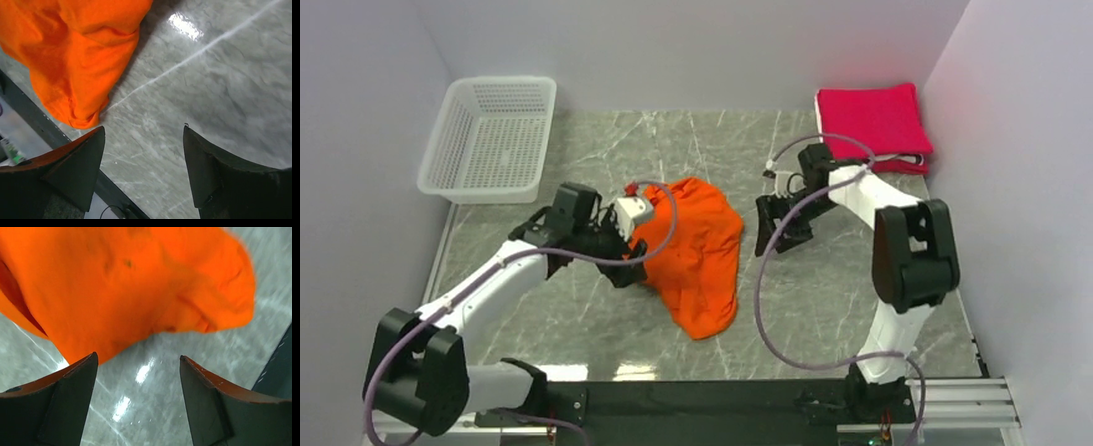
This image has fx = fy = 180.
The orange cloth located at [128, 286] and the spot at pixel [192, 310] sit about eight centimetres from each other.
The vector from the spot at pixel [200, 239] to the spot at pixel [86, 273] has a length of fifteen centimetres.
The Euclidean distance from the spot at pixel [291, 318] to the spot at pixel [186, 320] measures nineteen centimetres.
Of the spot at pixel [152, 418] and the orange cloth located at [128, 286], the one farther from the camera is the spot at pixel [152, 418].
